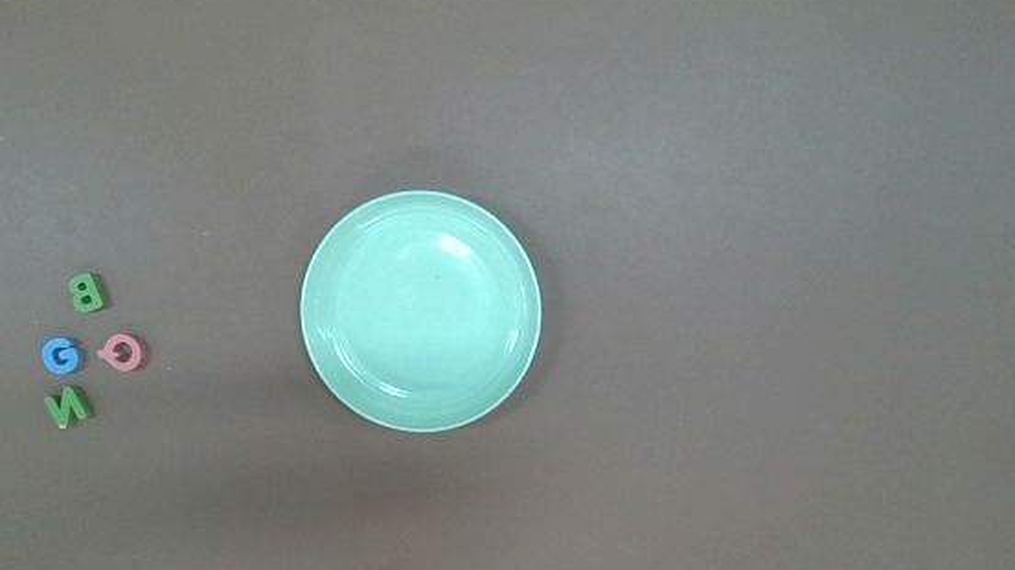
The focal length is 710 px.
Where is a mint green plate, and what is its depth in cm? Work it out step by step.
Pixel: (420, 309)
Opposite edges: (421, 192), (421, 431)
Size in the image = 431 - 192 = 239 px
Real size ≈ 19.8 cm
Distance from the camera = focal length · real size / size in the image = 710 · 19.8 / 239 = 58.8 cm
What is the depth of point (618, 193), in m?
0.59
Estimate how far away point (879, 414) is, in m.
0.61
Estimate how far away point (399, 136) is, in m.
0.58
